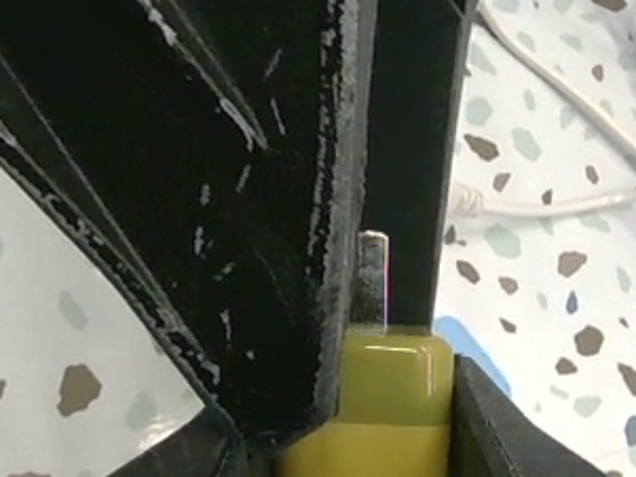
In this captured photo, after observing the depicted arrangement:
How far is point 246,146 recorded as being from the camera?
95mm

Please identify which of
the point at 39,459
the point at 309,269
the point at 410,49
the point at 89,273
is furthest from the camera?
the point at 89,273

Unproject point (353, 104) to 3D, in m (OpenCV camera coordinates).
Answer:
(0.004, -0.015, 0.092)

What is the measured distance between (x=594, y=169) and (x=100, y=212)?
0.386 metres

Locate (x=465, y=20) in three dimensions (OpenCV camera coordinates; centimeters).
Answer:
(2.8, -4.1, 15.8)

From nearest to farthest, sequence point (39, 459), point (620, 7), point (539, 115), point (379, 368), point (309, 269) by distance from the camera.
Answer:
point (309, 269)
point (379, 368)
point (39, 459)
point (539, 115)
point (620, 7)

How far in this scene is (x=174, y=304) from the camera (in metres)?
0.099

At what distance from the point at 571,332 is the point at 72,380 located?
0.234 m

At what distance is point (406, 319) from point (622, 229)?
31.3 centimetres

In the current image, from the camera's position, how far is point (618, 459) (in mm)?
389

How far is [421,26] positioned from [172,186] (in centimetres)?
7.8

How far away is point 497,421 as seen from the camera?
10.6 cm

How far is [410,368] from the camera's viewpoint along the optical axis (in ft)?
0.386

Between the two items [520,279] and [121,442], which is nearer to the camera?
[121,442]

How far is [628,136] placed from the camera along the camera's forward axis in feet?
1.457

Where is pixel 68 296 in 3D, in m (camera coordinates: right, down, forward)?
(-0.095, 0.022, 0.323)

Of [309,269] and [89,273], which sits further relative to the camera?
[89,273]

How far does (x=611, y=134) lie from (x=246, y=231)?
39.2 cm

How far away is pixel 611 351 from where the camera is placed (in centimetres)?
40.8

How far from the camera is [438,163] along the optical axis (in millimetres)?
157

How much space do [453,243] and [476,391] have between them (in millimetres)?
279

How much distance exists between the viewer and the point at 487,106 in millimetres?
427

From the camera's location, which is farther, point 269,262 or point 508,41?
point 508,41
